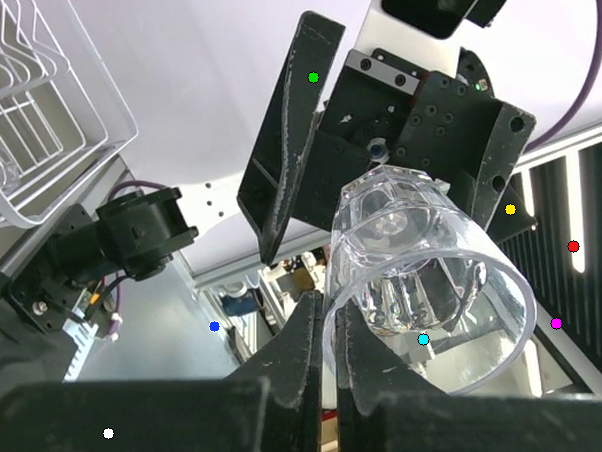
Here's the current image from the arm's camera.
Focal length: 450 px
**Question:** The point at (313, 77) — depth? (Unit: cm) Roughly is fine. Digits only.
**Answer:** 21

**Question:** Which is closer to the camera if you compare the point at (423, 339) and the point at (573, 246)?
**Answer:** point at (423, 339)

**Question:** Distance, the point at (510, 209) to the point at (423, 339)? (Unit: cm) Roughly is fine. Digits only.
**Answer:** 85

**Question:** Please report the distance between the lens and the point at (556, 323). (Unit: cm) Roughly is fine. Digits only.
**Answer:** 381

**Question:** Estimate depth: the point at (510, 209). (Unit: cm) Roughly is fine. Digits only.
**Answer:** 91

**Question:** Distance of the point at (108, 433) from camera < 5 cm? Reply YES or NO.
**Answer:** YES

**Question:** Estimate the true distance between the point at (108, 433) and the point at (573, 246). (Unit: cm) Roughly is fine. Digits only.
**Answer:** 396

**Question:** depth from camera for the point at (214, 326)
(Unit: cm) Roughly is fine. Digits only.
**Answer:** 91

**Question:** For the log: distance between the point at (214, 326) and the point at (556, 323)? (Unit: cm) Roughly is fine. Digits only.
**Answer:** 385

